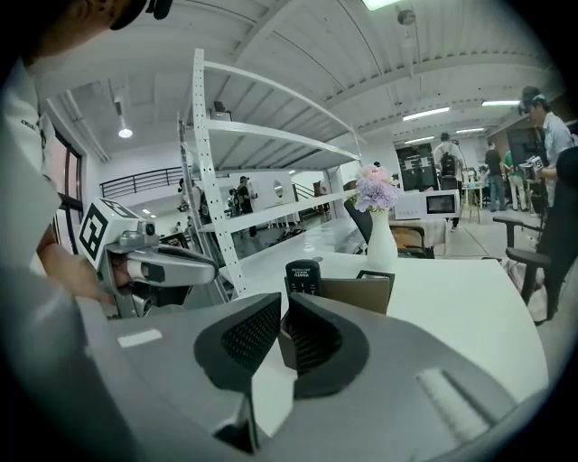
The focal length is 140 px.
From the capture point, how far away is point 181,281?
5.02 inches

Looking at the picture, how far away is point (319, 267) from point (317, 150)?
119.5 centimetres

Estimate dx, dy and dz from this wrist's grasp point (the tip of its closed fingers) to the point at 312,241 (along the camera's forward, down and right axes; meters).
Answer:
(1.160, 0.075, 0.252)

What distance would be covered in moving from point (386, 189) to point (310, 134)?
5.580 ft

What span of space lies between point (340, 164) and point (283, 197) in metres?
2.706

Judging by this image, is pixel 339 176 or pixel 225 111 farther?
pixel 339 176

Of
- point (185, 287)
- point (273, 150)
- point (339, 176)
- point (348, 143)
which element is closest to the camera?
point (185, 287)

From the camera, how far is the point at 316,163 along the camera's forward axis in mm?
1555

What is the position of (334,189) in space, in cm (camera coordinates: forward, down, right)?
(211.9, -61.7, 77.8)

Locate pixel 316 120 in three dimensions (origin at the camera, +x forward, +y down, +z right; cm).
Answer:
(124.0, -116.0, 32.1)

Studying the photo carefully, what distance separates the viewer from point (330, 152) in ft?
3.668

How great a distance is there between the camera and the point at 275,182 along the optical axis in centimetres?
430.5

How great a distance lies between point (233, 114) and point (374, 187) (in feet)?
3.911

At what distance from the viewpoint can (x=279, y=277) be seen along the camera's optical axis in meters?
0.545

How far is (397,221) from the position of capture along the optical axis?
3.646 ft

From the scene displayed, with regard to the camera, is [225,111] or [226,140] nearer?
[225,111]

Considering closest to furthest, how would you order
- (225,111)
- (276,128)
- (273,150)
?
(225,111)
(273,150)
(276,128)

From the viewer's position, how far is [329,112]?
1126mm

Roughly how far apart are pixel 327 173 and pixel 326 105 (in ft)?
5.150

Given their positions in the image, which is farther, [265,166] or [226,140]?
[265,166]

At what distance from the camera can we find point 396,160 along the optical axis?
362.7 centimetres

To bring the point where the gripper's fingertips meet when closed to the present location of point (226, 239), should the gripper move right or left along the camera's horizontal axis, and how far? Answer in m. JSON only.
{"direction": "left", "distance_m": 0.216}

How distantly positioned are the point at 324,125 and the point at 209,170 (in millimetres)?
1561

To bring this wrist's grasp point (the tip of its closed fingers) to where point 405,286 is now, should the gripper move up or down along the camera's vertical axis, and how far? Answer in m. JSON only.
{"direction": "down", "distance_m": 0.109}

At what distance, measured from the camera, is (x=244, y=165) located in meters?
1.108

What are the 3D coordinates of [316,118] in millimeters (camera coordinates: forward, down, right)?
(1204, -1152, 314)

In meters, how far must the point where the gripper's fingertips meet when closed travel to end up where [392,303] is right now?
0.334
